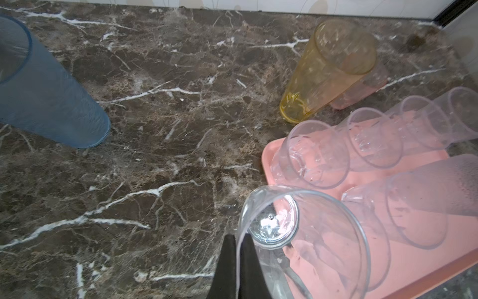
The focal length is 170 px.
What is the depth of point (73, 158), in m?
0.252
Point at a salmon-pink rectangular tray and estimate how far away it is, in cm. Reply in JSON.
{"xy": [420, 268], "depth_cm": 27.3}
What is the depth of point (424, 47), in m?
0.453
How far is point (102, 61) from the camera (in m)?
0.306
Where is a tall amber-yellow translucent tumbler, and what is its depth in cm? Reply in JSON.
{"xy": [336, 36], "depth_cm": 22.0}
